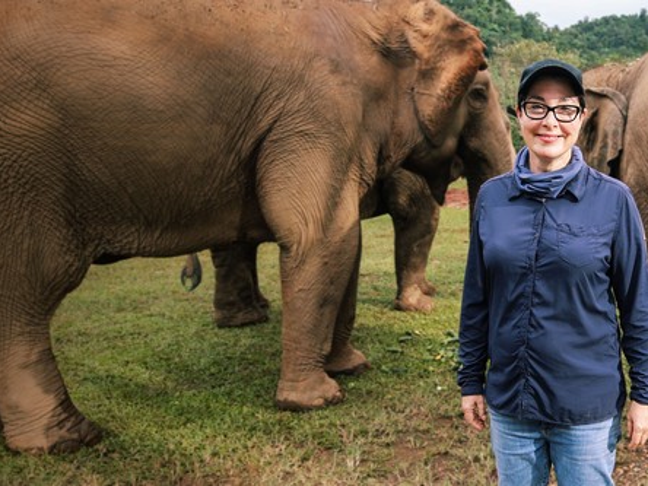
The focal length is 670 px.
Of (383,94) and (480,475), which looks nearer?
(480,475)

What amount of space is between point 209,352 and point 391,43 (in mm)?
2599

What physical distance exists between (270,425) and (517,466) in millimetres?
1973

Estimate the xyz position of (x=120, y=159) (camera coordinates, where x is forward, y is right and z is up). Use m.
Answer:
(3.32, -1.01, 0.41)

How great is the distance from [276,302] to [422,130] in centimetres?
334

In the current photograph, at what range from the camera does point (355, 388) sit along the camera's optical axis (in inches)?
165

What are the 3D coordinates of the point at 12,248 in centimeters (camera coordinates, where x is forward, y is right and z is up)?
(316, -147, -3)

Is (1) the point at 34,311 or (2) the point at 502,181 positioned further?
(1) the point at 34,311

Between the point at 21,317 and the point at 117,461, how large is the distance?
2.74ft

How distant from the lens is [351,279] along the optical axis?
4.41m

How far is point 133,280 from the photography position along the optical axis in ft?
27.4

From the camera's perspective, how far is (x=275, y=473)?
9.86 feet

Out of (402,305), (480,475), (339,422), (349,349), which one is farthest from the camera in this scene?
(402,305)

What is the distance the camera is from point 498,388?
5.97 feet

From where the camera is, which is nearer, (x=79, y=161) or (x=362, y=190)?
(x=79, y=161)

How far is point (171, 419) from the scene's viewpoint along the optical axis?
3666 mm

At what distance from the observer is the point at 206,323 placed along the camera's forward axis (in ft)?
19.9

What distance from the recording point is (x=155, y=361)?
4.80 meters

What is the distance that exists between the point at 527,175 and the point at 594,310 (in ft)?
1.27

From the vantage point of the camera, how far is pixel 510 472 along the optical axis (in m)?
1.85

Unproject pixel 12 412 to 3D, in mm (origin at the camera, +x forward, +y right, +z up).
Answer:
(3217, -1496, -813)

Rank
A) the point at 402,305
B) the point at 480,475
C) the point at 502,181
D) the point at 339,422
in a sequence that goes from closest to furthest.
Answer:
1. the point at 502,181
2. the point at 480,475
3. the point at 339,422
4. the point at 402,305

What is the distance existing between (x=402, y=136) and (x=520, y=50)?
138ft
